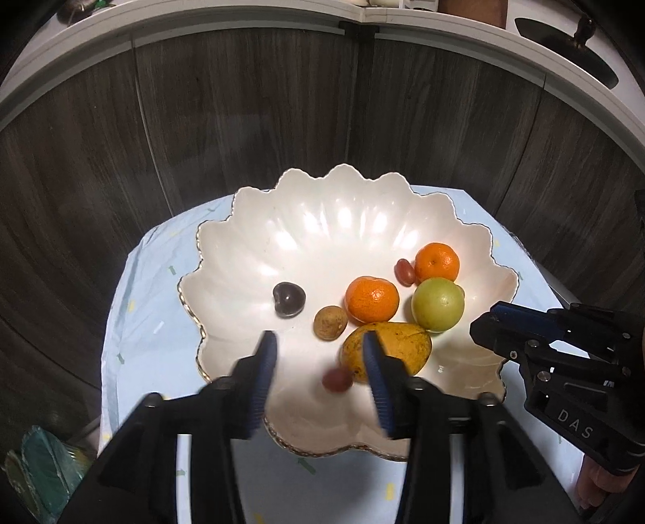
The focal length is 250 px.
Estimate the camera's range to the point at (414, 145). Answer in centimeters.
Close to 44.0 cm.
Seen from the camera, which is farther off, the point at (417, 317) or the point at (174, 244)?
The point at (174, 244) is farther.
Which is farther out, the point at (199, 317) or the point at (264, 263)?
The point at (264, 263) is further away.
